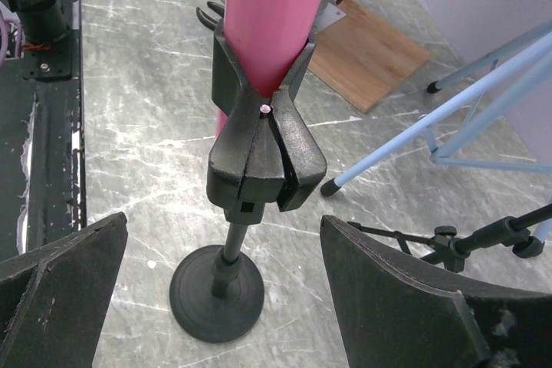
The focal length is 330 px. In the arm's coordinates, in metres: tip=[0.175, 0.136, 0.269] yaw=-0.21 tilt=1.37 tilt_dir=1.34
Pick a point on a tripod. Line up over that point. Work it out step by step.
Tripod: pixel (506, 231)
Where the gripper would land: (220, 224)
Gap right in the picture ≈ 0.260 m
Gap up in the picture ≈ 0.046 m (as if seen from straight overhead; perspective puts the point's pixel below the landing spot)
Picture right, in the arm's axes = (cos(yaw), sin(yaw)) = (cos(-0.21), sin(-0.21)) = (0.978, -0.208)
Picture up, in the arm's axes = (-sin(yaw), cos(yaw)) = (0.208, 0.978)
Move = gap right × picture right + gap up × picture up = 0.260 × (0.978, -0.208) + 0.046 × (0.208, 0.978) = (0.264, -0.009) m
Goal = tip + move = (0.175, 0.136) + (0.264, -0.009) = (0.439, 0.127) m
Distance to move = √(0.264² + (-0.009)²) = 0.264 m
Lined up before the move (within 0.02 m)? 0.264 ≥ 0.02, so no
